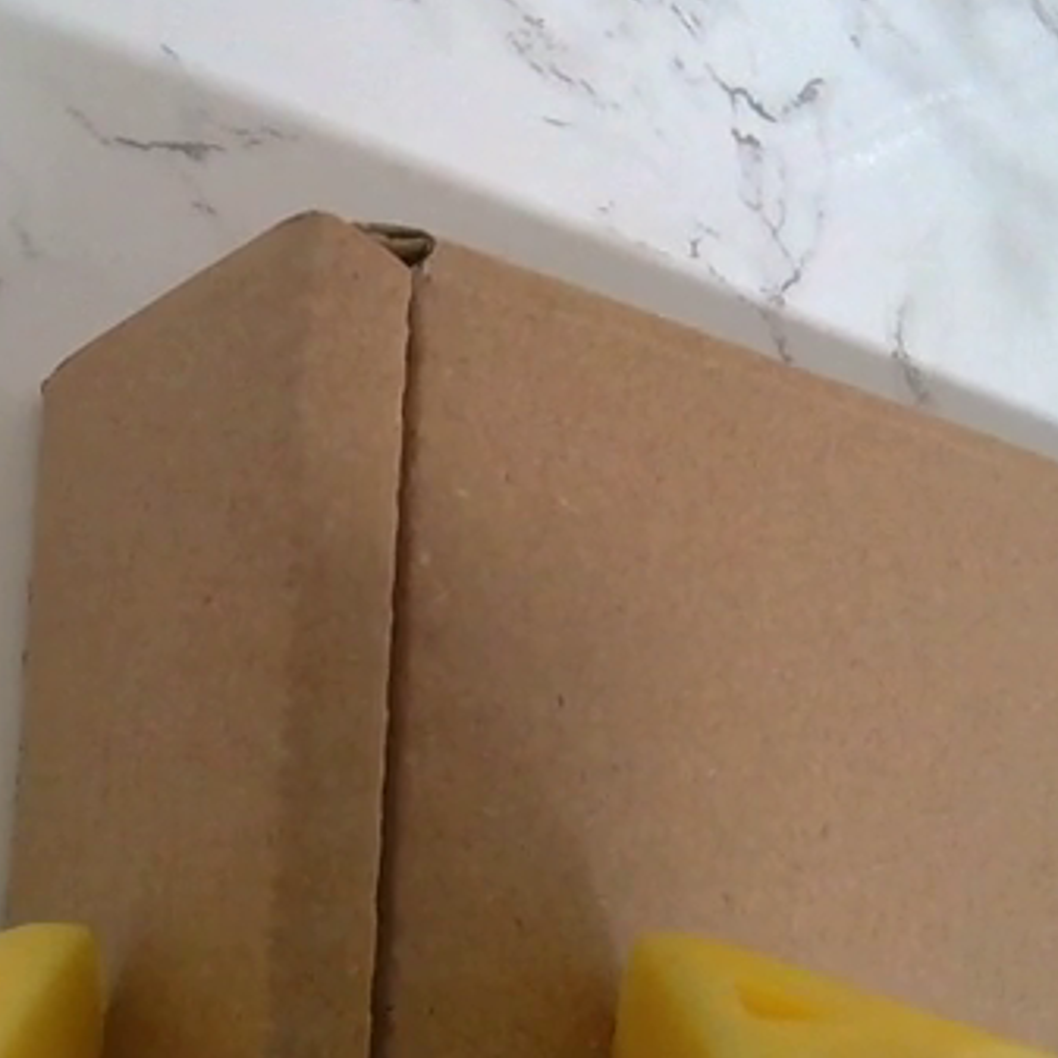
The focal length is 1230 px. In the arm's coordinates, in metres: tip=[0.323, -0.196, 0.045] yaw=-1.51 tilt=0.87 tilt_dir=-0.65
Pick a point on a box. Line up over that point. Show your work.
Box: pixel (494, 626)
Where the gripper would land: (366, 996)
Error right in the image ≈ 0.005 m
Error up in the image ≈ 0.029 m
Image right, in the arm's axes = (cos(yaw), sin(yaw)) = (cos(-1.51), sin(-1.51)) = (0.061, -0.998)
Image up, in the arm's axes = (-sin(yaw), cos(yaw)) = (0.998, 0.061)
Move = error right × image right + error up × image up = 0.005 × (0.061, -0.998) + 0.029 × (0.998, 0.061) = (0.029, -0.003) m
Target = tip + move = (0.323, -0.196) + (0.029, -0.003) = (0.352, -0.199) m
Distance to move = √(0.029² + (-0.003)²) = 0.029 m
Lined up already (within 0.02 m)? 0.029 ≥ 0.02, so no
